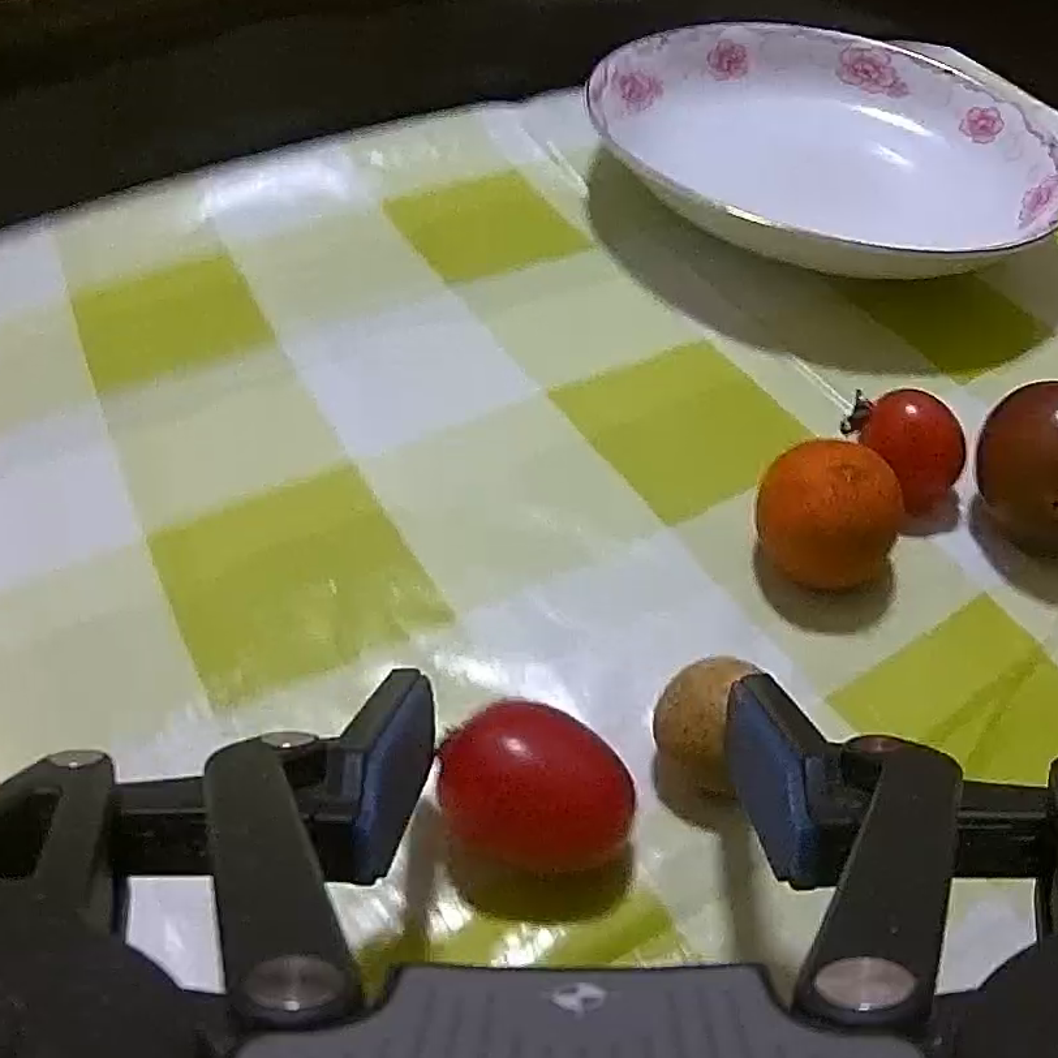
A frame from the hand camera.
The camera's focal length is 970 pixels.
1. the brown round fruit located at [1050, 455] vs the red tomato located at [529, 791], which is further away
The brown round fruit is further away.
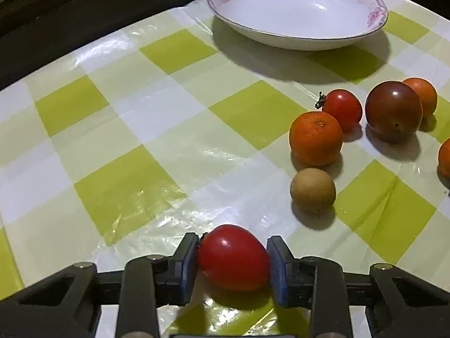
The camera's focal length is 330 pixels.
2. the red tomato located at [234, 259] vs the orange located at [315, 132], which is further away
The orange is further away.
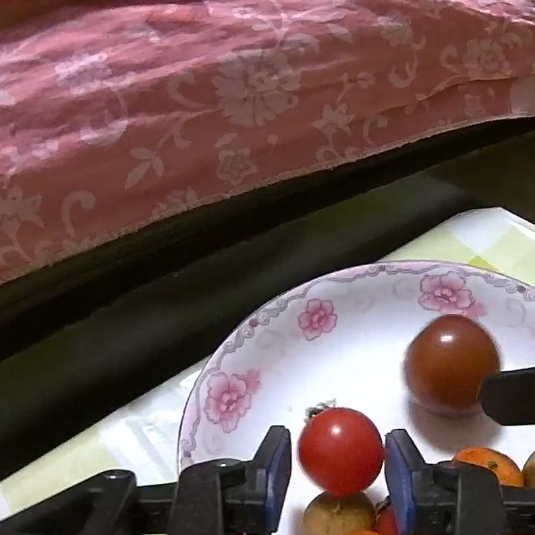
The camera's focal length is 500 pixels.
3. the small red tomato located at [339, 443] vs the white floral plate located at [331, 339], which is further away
The white floral plate is further away.
